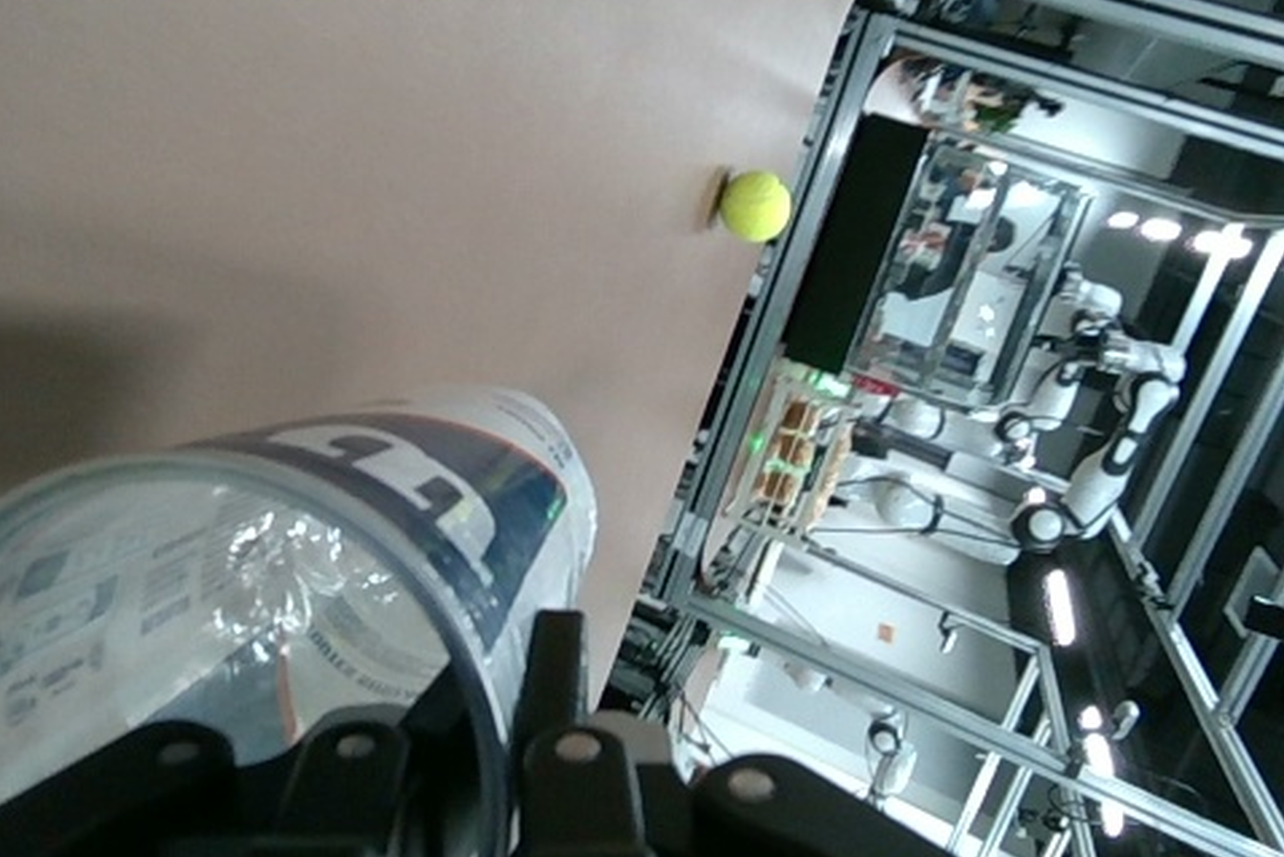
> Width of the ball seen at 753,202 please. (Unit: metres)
I'd put it at 0.069 m.
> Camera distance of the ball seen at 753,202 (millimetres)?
989 mm from the camera.
